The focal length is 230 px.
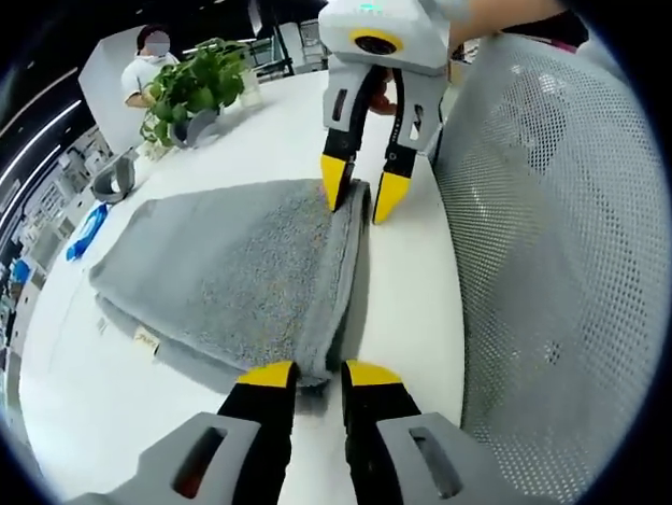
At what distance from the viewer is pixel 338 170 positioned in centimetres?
17.2

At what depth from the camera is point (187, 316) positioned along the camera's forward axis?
136 millimetres

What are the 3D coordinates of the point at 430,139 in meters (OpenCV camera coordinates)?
(0.068, -0.081, 0.139)

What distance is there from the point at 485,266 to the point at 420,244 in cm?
5.4

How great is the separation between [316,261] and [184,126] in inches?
24.85

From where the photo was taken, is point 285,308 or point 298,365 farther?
point 285,308

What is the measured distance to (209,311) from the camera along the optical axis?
0.139 metres

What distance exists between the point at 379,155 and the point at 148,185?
0.506m

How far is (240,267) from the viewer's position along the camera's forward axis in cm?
16.2

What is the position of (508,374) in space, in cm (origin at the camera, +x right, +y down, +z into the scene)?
(9.9, 6.8, 8.8)

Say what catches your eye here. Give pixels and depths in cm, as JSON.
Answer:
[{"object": "potted green plant", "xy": [190, 88], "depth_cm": 39.0}, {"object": "grey terry towel", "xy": [240, 271], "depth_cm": 15.9}, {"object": "small label", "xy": [148, 340], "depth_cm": 13.7}, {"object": "round white table", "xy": [266, 131], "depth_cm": 39.8}]

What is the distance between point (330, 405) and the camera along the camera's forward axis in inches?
4.17

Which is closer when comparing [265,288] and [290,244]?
[265,288]

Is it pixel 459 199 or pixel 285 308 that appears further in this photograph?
pixel 459 199

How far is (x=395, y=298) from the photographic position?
5.68 inches

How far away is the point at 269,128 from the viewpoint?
0.411 meters

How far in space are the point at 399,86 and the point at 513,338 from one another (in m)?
0.182

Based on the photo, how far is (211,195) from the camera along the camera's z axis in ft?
0.760
